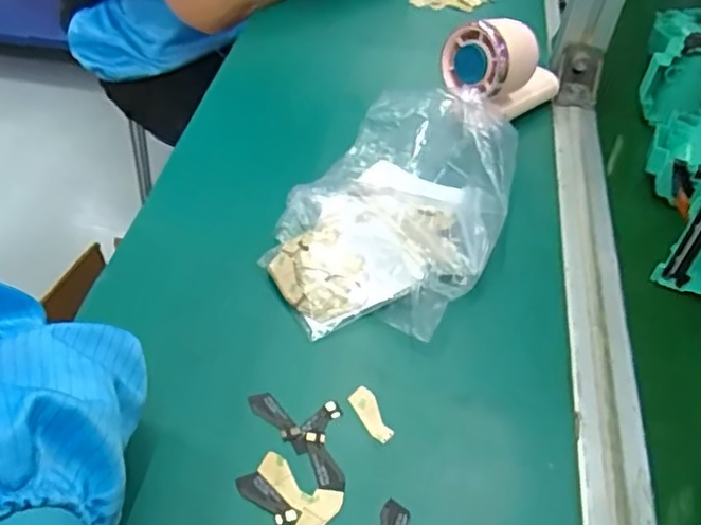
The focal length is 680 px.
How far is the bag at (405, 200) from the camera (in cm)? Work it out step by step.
Opposite edges: (281, 216), (507, 214)
Real size: about 15.6 cm
Apparent size = sqrt((507 - 281)^2 + (216 - 214)^2) = 226 px
Depth = focal length * real size / apparent size = 680 * 15.6 / 226 = 46.9 cm
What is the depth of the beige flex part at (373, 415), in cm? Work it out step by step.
Opposite edges: (354, 389), (389, 442)
Real size: about 3.5 cm
Apparent size = sqrt((389 - 354)^2 + (442 - 389)^2) = 64 px
Depth = focal length * real size / apparent size = 680 * 3.5 / 64 = 37.2 cm
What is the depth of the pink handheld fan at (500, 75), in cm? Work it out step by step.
Opposite edges: (442, 78), (558, 78)
Real size: about 9.4 cm
Apparent size = 558 - 442 = 116 px
Depth = focal length * real size / apparent size = 680 * 9.4 / 116 = 55.1 cm
